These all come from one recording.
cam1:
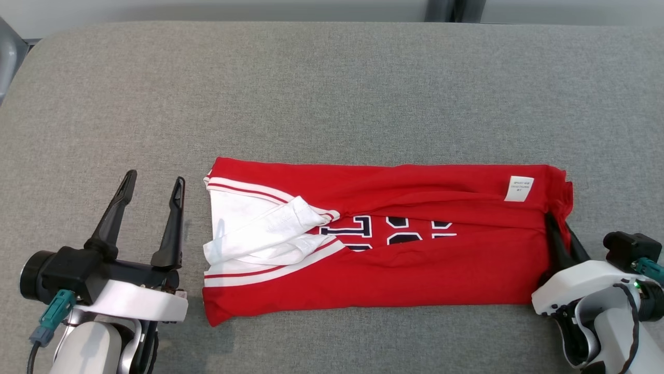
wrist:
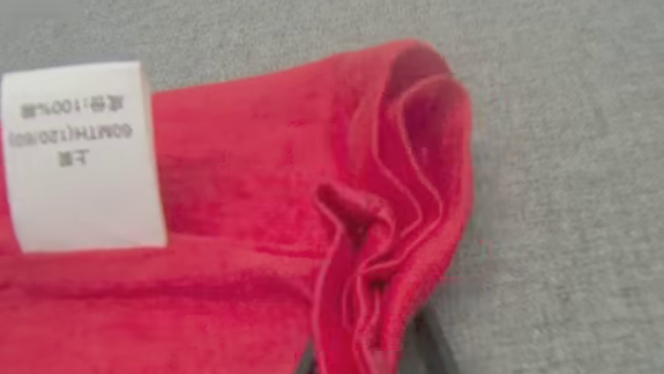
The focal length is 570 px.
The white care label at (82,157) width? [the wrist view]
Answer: 2.7 centimeters
